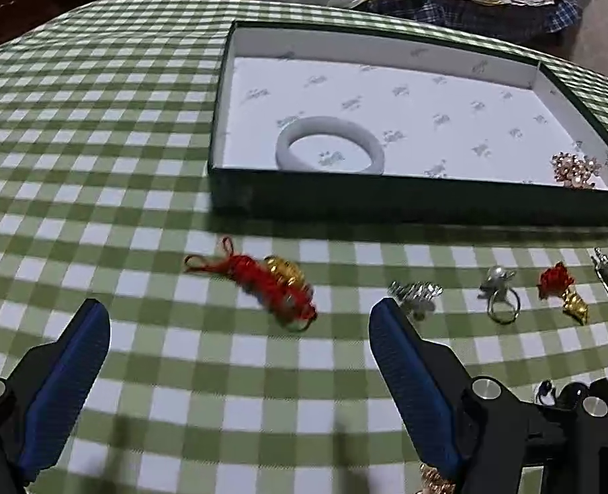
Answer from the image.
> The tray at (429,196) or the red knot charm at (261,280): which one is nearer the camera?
red knot charm
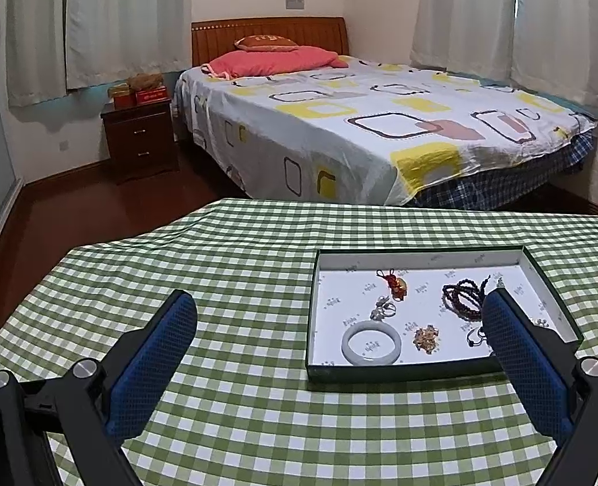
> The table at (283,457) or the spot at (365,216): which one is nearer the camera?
table at (283,457)
